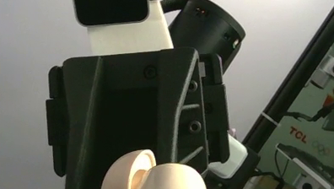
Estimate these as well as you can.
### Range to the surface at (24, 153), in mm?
about 680 mm

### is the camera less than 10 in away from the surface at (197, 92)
yes

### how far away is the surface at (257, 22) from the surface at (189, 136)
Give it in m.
about 0.558 m

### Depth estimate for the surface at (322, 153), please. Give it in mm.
about 2787 mm

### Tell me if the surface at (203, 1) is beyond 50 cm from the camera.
no

